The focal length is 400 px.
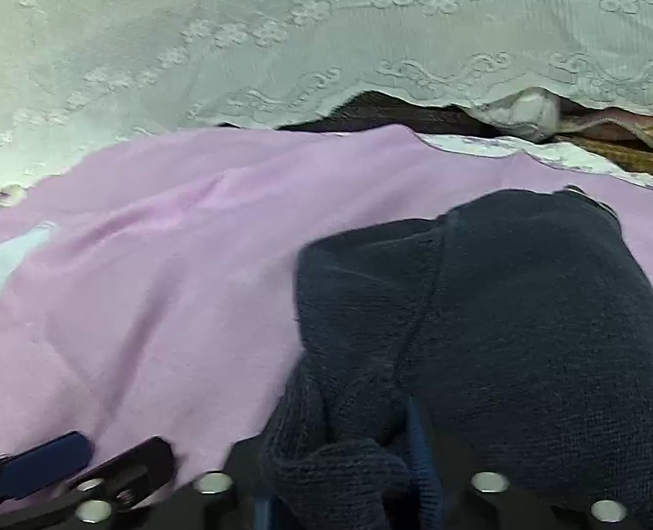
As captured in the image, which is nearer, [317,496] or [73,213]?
[317,496]

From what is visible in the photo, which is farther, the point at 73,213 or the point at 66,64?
the point at 66,64

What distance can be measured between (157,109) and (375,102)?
35.7cm

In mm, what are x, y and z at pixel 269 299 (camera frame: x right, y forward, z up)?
(-35, 241, -21)

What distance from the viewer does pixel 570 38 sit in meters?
0.357

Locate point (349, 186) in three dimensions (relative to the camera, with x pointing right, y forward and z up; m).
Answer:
(0.019, 0.335, 0.066)

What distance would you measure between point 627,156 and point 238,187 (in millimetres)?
447

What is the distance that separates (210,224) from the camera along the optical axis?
0.314 meters

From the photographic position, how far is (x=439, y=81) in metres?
0.468

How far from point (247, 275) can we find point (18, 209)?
0.468 m

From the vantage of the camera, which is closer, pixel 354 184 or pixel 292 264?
pixel 292 264

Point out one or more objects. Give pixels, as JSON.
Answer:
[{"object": "sweater", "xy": [532, 331]}]

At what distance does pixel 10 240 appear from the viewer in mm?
326

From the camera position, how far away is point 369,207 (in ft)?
1.001

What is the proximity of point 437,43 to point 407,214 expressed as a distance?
0.968 feet

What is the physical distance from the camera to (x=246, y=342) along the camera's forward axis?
0.212m

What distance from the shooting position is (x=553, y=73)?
0.393 metres

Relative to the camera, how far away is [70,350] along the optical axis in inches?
8.00
